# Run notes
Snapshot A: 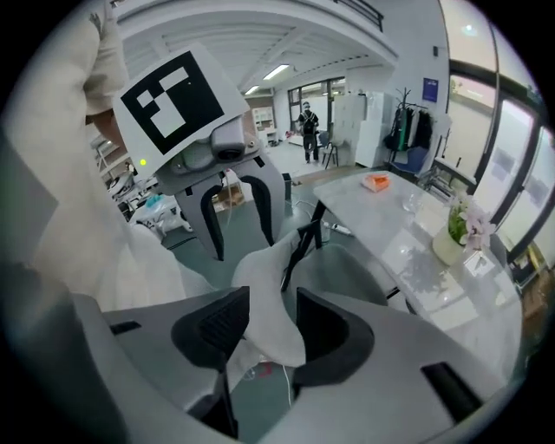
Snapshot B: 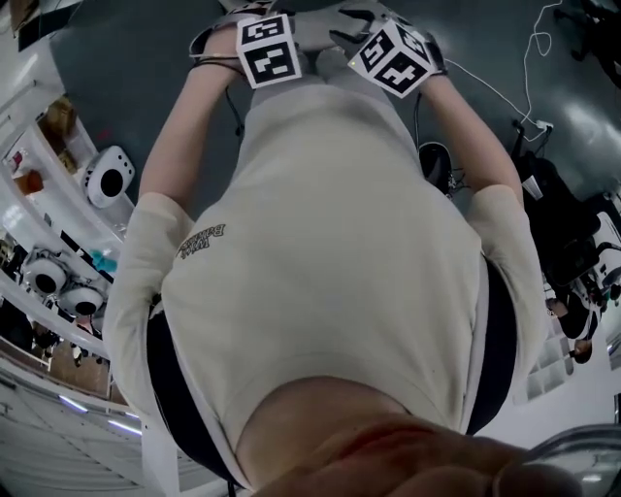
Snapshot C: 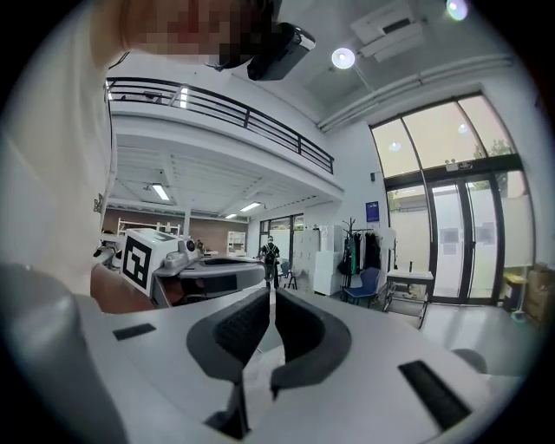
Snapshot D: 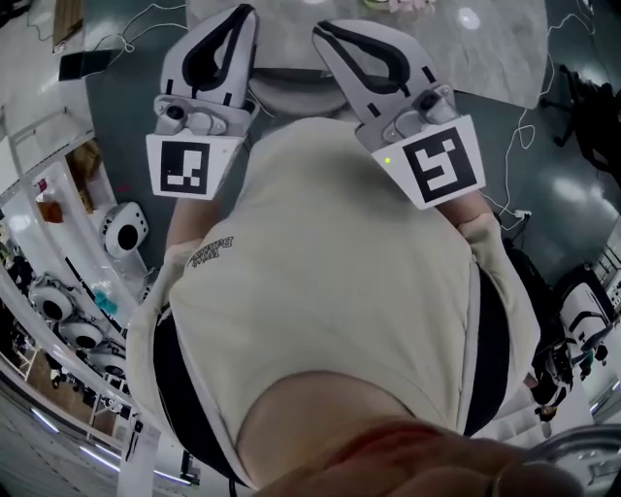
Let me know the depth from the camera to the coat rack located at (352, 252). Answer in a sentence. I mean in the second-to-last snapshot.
The depth is 2.34 m.
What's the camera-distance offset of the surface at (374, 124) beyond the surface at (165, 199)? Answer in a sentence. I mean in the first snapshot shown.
It's 0.30 m deeper.
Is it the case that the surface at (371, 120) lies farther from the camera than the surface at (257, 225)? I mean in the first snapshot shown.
Yes
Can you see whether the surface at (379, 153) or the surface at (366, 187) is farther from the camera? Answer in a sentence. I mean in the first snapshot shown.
The surface at (379, 153) is deeper.
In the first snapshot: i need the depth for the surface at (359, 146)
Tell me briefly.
Close to 2.45 m.
